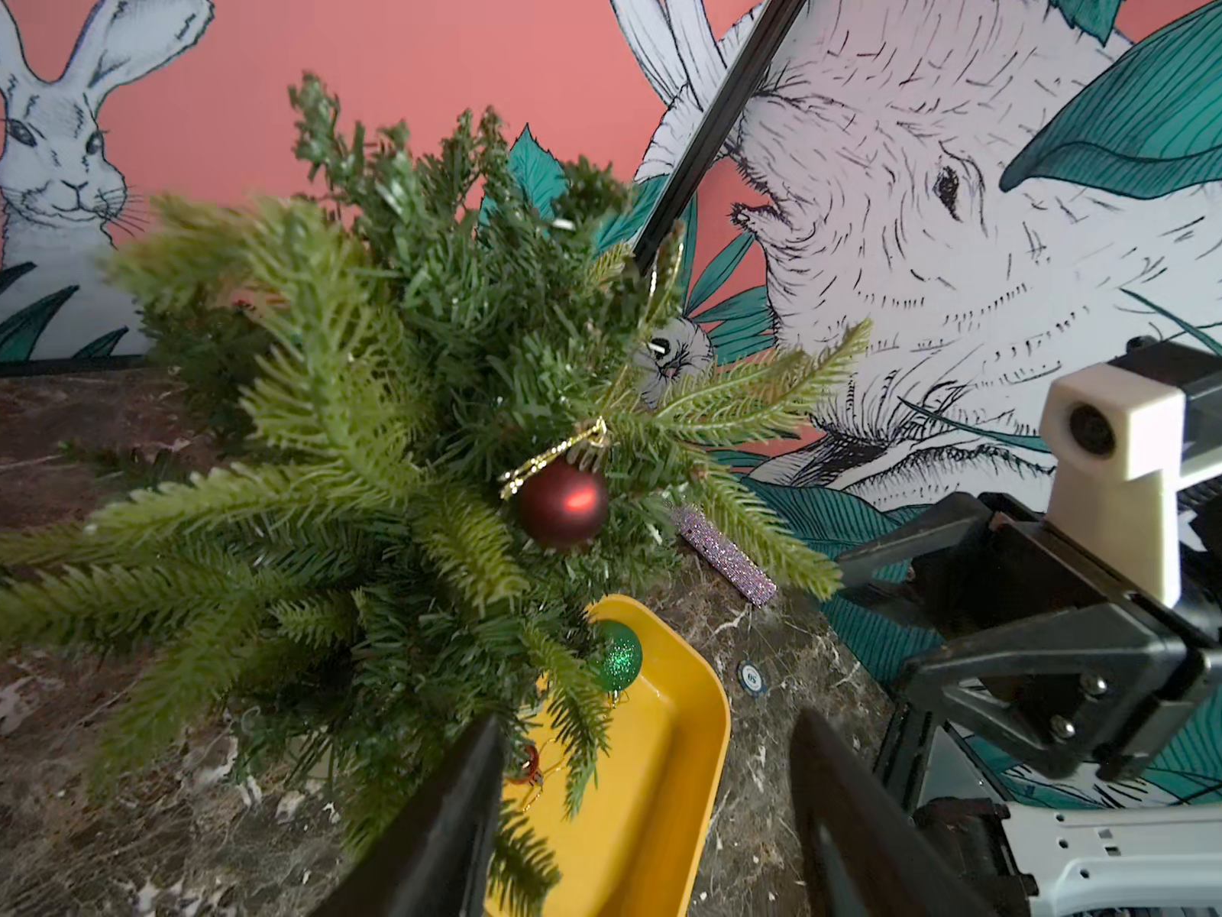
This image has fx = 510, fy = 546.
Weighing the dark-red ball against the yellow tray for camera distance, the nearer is the dark-red ball.
